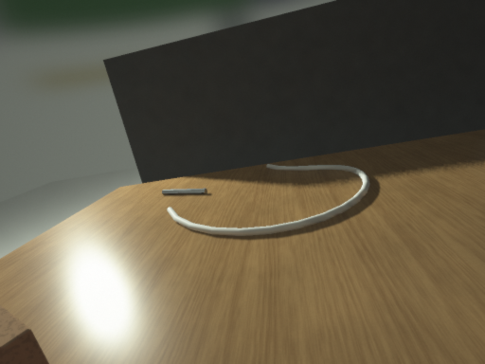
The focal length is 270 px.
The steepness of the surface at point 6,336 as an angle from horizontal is 1°.
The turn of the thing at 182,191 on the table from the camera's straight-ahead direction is 60°.
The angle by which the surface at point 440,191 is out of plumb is 90°.
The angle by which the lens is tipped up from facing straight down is 73°.
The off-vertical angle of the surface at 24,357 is 0°.
